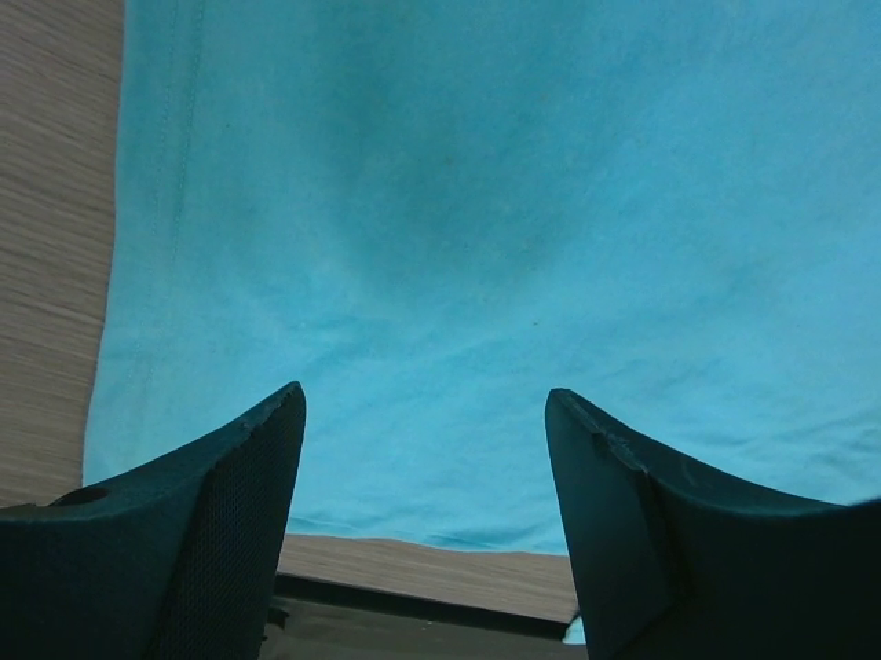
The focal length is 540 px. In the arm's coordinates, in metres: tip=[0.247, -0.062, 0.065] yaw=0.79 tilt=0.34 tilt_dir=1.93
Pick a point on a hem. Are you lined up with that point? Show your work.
Hem: pixel (139, 248)
Spot straight below the gripper: (408, 303)
Offset right in the image ~ -0.085 m
Offset up in the image ~ 0.026 m
Image right, in the arm's axes = (cos(yaw), sin(yaw)) = (cos(0.79), sin(0.79)) = (0.704, 0.710)
Image up, in the arm's axes = (-sin(yaw), cos(yaw)) = (-0.710, 0.704)
Move = offset right * image right + offset up * image up = -0.085 * (0.704, 0.710) + 0.026 * (-0.710, 0.704) = (-0.078, -0.042) m
Goal = tip + move = (0.247, -0.062) + (-0.078, -0.042) = (0.169, -0.104) m
Length of the move = sqrt((-0.078)**2 + (-0.042)**2) = 0.089 m
Lined up (within 0.02 m)? 0.089 >= 0.02, so no
